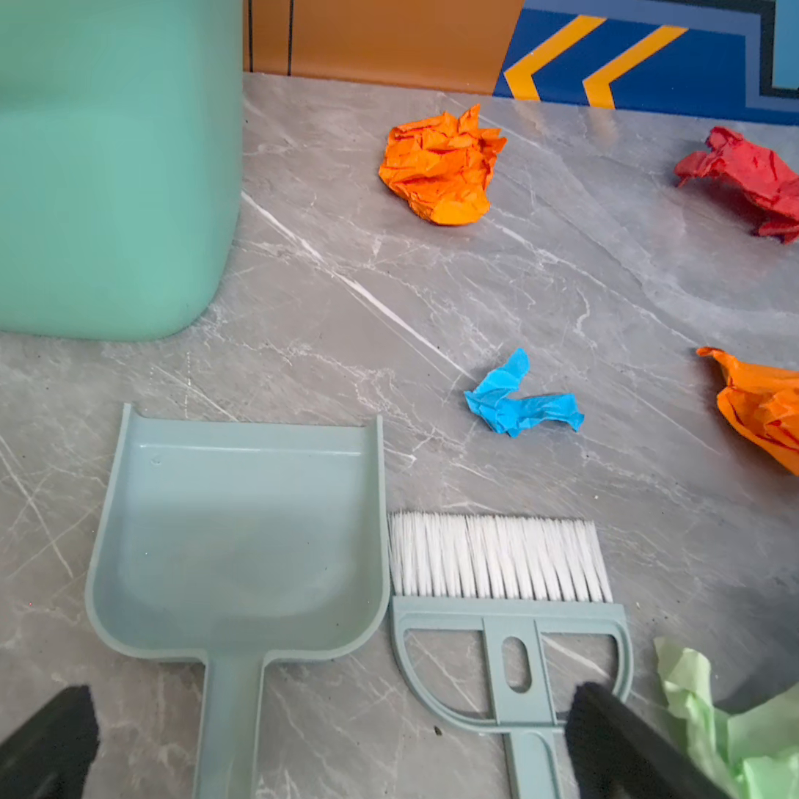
What is the depth value of the dustpan @ [234, 549]?
a) 13.2 centimetres b) 39.5 centimetres c) 22.8 centimetres
-> c
What is the depth value of the brush @ [500, 602]?
a) 22.7 centimetres b) 43.7 centimetres c) 84.4 centimetres
-> a
On which side, left or right, of the fingers is the dustpan @ [234, 549]?
a) left b) right
-> a
Operator question: is the brush @ [500, 602] on the right of the gripper?
a) No b) Yes
-> b
